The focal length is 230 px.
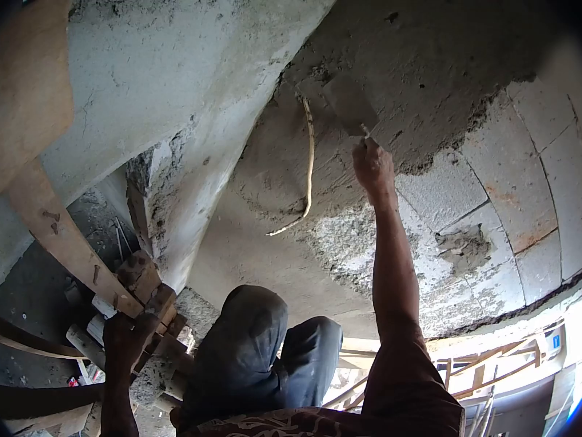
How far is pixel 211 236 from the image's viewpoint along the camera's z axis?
110.4 centimetres

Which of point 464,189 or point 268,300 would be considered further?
point 464,189

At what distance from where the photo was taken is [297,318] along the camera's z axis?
1.283 meters

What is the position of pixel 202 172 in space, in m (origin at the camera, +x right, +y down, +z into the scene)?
(-0.219, -0.115, 0.516)

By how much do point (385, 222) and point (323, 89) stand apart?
12.86 inches

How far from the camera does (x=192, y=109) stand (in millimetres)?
291

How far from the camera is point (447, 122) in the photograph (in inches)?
14.24

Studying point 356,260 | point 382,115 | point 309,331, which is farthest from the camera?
point 356,260

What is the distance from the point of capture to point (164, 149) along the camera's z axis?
1.082ft

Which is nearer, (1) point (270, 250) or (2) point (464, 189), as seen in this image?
(2) point (464, 189)

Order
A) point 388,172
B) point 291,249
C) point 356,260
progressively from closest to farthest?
point 388,172 < point 356,260 < point 291,249

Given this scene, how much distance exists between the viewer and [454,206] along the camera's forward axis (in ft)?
1.564

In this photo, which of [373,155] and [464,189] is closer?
[373,155]

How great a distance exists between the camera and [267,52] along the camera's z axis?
12.56 inches

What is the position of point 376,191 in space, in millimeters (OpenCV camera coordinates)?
(143, -45, 355)

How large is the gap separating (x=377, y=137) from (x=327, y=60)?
209 millimetres

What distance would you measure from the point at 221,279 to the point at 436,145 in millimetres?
1458

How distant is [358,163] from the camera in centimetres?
38.2

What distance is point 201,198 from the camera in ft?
2.195

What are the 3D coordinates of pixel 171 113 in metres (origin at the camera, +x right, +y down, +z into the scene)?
(-0.161, -0.144, 0.250)

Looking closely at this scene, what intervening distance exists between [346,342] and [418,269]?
964 millimetres

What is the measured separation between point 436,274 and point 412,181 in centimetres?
36.3

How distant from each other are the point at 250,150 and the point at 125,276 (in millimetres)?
507
